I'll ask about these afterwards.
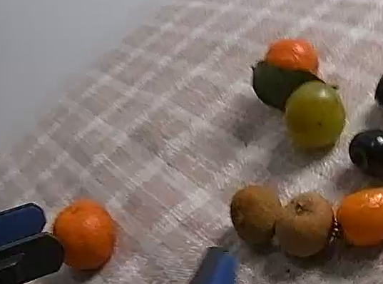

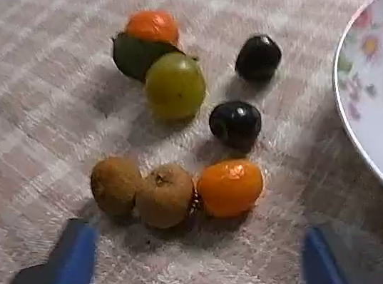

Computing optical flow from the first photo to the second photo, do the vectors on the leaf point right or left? left
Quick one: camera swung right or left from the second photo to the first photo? left
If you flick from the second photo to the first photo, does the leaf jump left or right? right
